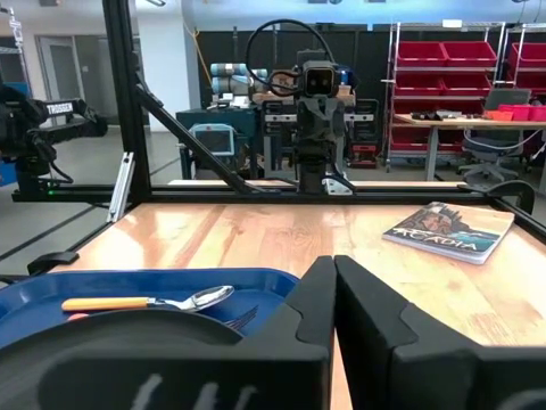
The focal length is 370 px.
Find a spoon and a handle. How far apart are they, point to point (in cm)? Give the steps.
Spoon: at (214, 295), depth ≈ 40.5 cm
Handle: at (92, 303), depth ≈ 40.5 cm
Gap across the image ≈ 13.5 cm
Depth gap = 40.5 - 40.5 = 0.0 cm
Distance = √(gap across the image² + depth gap²) = √(13.5² + 0.0²) = 13.5 cm
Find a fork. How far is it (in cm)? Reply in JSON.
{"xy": [249, 314], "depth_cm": 39.0}
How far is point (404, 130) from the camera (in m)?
4.344
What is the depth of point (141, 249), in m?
0.553
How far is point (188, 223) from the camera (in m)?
0.653
